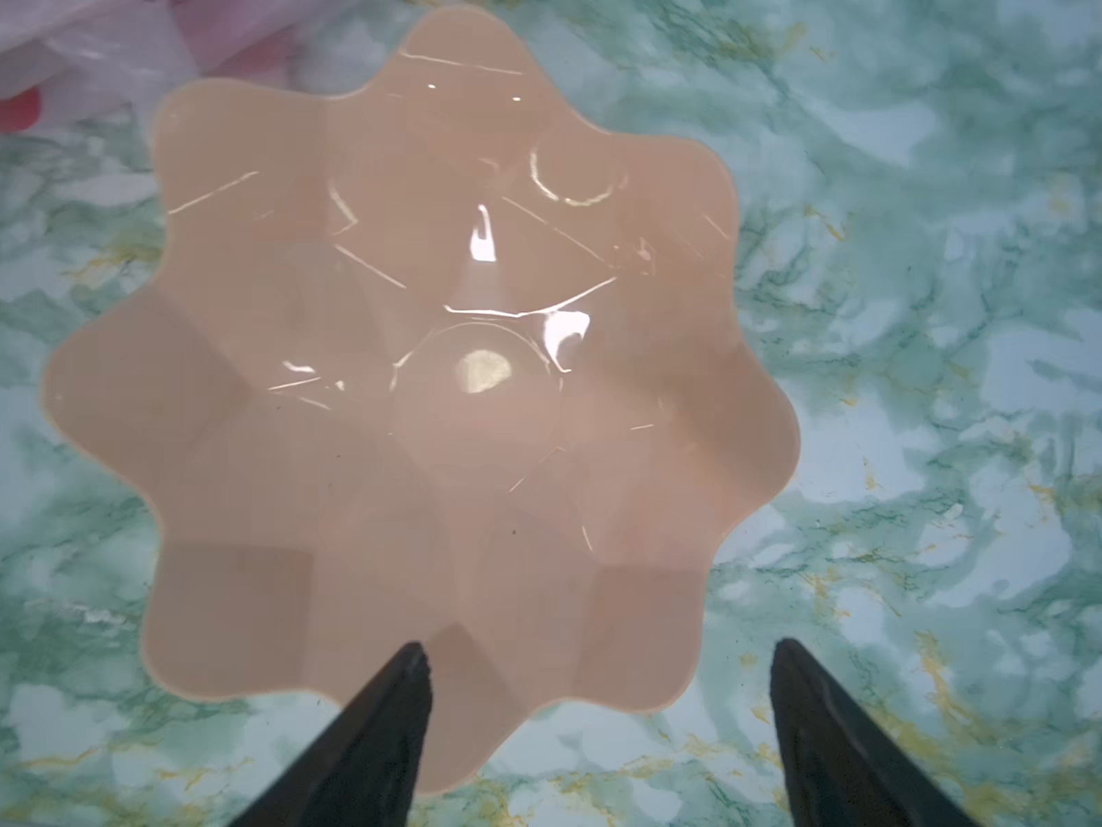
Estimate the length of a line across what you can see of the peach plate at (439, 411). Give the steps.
Real size ≈ 22.9 cm
Opposite edges: (138, 490), (733, 311)
Size in pixels = √((733 - 138)² + (490 - 311)²) = 621 px
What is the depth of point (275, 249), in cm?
18.2
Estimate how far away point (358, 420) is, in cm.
20.8
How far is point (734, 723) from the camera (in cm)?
24.2
